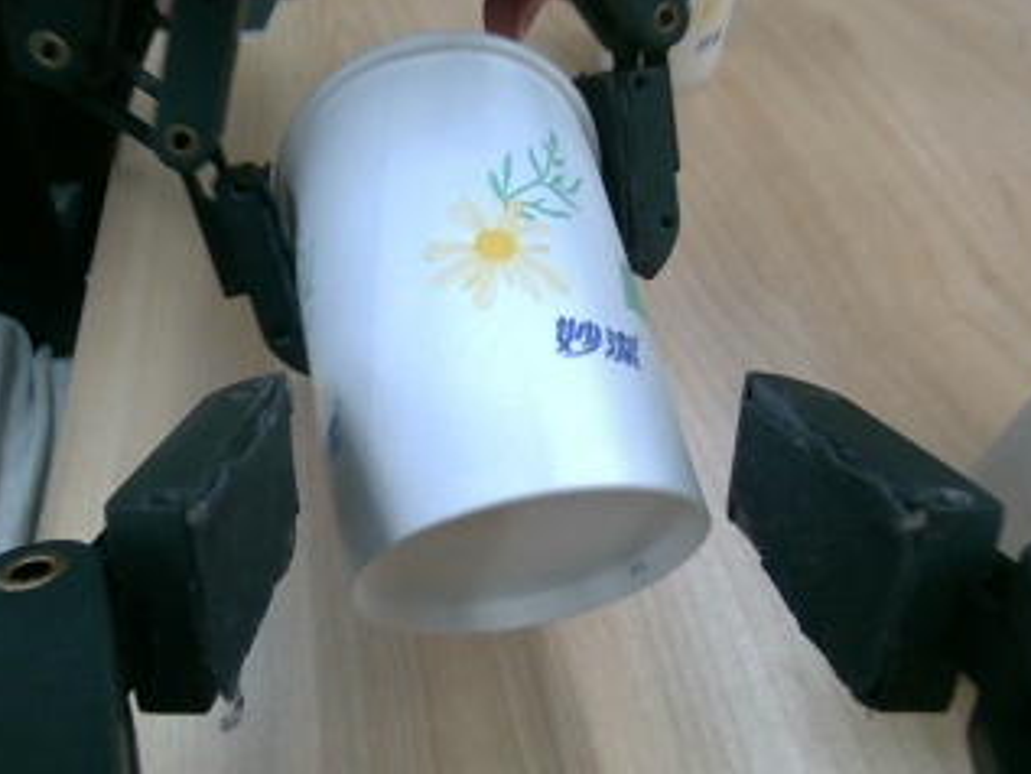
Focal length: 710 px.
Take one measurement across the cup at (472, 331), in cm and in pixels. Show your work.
Physical span ≈ 4.4 cm
Opposite edges: (313, 378), (635, 284)
Apparent span = √((635 - 313)² + (378 - 284)²) = 335 px
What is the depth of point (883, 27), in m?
0.318
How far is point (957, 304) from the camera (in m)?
0.226
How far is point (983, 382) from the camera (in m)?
0.209
